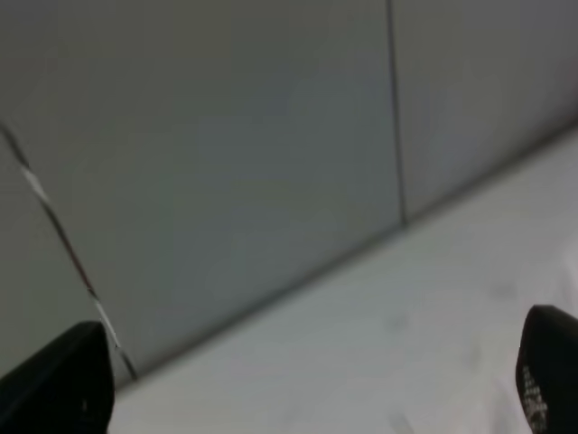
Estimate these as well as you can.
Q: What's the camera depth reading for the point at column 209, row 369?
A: 55.0 centimetres.
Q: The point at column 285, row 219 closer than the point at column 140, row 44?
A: No.
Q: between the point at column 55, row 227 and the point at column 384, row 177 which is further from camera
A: The point at column 384, row 177.
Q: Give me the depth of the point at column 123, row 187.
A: 43.9 centimetres.
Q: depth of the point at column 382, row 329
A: 54.9 centimetres.
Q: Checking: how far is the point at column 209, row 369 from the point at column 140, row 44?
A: 31.7 centimetres.
